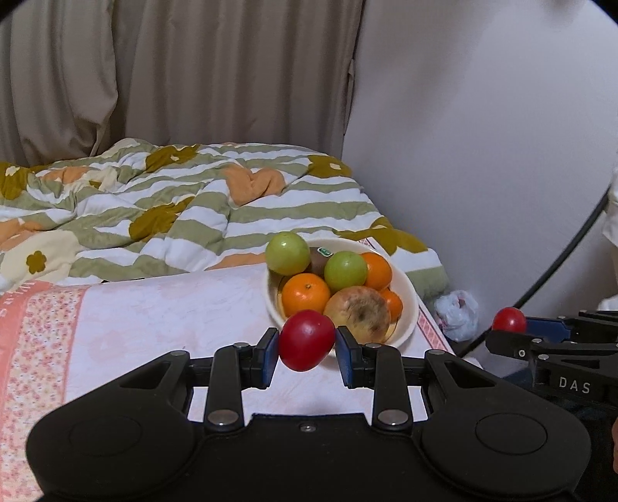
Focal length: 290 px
> The small red tomato at (308, 335) width, in m? Return JSON.
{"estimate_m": 0.027}
> Judging from the image, how far is the bruised apple at (357, 307) from the kiwi at (320, 255), in m? Return JSON.
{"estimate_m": 0.110}
> How far is it from the small red tomato at (308, 335) over to the bowl at (400, 330), in m? Return JSON.
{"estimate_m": 0.233}
> If I'm looking through this camera, how far away is the small red tomato at (308, 335), in m? Return JSON.
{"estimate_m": 0.143}
